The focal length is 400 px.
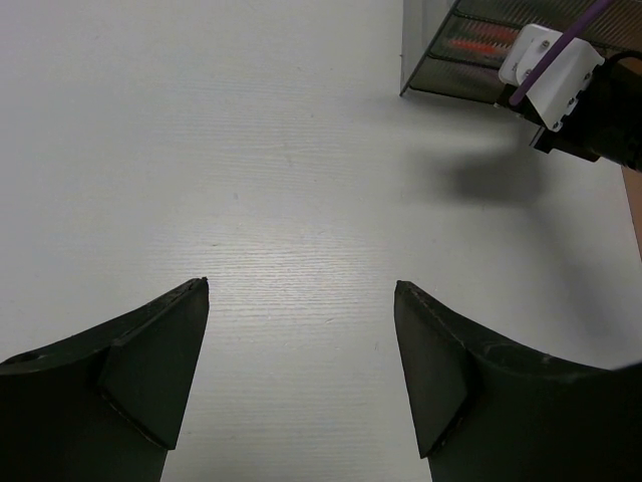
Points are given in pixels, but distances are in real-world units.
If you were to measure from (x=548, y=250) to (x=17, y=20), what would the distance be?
592 millimetres

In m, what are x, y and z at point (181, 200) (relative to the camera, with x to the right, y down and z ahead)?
(-0.122, -0.041, 0.364)

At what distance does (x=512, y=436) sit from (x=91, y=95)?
438mm

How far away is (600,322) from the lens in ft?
1.321

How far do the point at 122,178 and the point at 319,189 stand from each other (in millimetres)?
184

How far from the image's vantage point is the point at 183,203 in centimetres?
36.3

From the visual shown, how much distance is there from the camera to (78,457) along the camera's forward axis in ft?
0.237

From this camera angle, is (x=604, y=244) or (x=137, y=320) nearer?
(x=137, y=320)

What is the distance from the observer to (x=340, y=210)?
0.388m

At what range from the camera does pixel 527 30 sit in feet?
0.937

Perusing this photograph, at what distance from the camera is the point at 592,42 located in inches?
14.18

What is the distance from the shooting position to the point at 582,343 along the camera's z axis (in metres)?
0.392

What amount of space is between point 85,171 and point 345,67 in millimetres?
288

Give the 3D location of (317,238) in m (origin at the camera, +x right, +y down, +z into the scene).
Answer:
(0.004, -0.006, 0.376)

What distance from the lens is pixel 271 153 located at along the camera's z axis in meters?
0.393

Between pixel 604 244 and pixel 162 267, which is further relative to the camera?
pixel 604 244

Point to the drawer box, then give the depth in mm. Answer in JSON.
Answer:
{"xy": [470, 50], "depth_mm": 381}

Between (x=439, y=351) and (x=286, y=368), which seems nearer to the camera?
(x=439, y=351)
